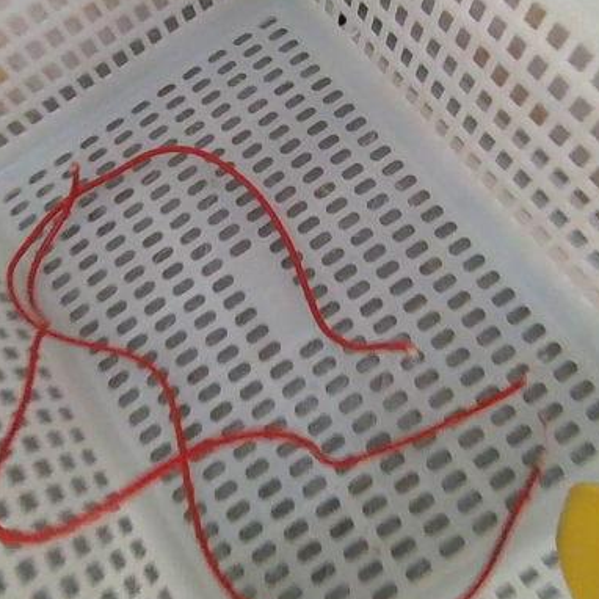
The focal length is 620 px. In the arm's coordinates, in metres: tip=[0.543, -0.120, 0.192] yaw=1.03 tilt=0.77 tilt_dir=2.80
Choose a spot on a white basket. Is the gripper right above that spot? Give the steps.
White basket: at (493, 149)
Going straight down, the gripper lands at: (328, 486)
Offset right in the image ≈ 0.072 m
Offset up in the image ≈ 0.131 m
Image right, in the arm's axes = (cos(yaw), sin(yaw)) = (cos(1.03), sin(1.03)) = (0.515, 0.857)
Image up, in the arm's axes = (-sin(yaw), cos(yaw)) = (-0.857, 0.515)
Move = offset right × image right + offset up × image up = 0.072 × (0.515, 0.857) + 0.131 × (-0.857, 0.515) = (-0.075, 0.129) m
New position = tip + move = (0.543, -0.120) + (-0.075, 0.129) = (0.468, 0.009) m
Length of the move = √((-0.075)² + 0.129²) = 0.149 m
Lined up (within 0.02 m)? 0.149 ≥ 0.02, so no
